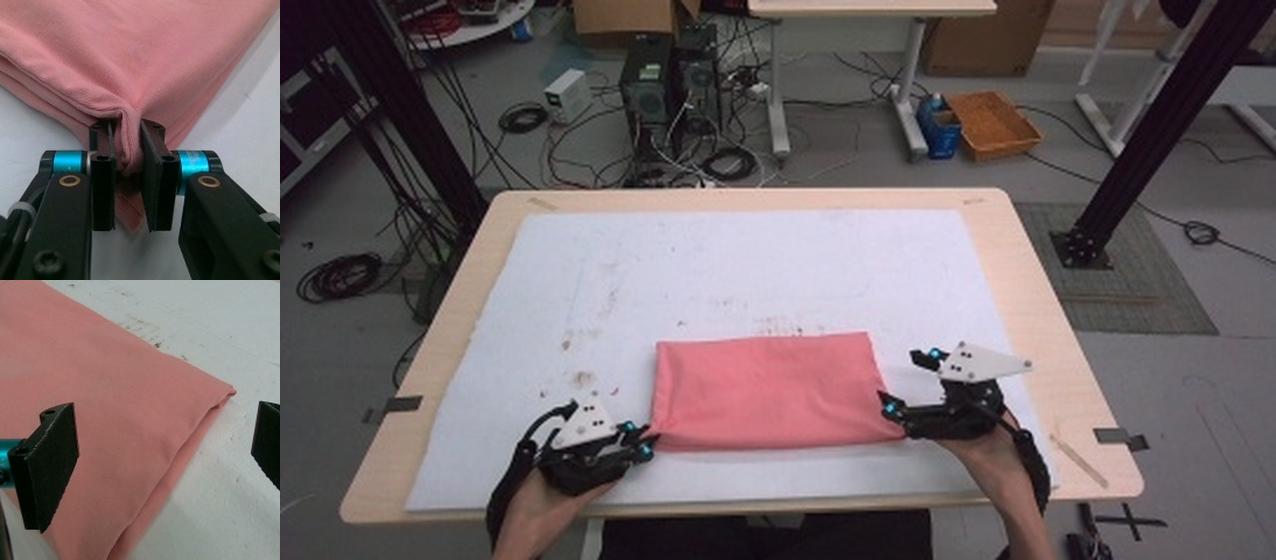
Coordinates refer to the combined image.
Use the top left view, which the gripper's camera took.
For this image, determine the depth of pixel (123, 247). In meters, please. 0.096
I need to know which is nearer the camera, the pink fabric at pixel (100, 57) or pixel (164, 224). pixel (164, 224)
i need the depth for pixel (14, 166)
In meters, please. 0.106
I want to know how far the pink fabric at pixel (100, 57) is from pixel (123, 247). In meters, please. 0.080
Distance of pixel (196, 128) from the lens, in meters? 0.123
Which one's nearer, pixel (92, 138) or pixel (92, 42)? pixel (92, 138)
I want to know how far pixel (147, 73) is from the camera. In meters, please. 0.118
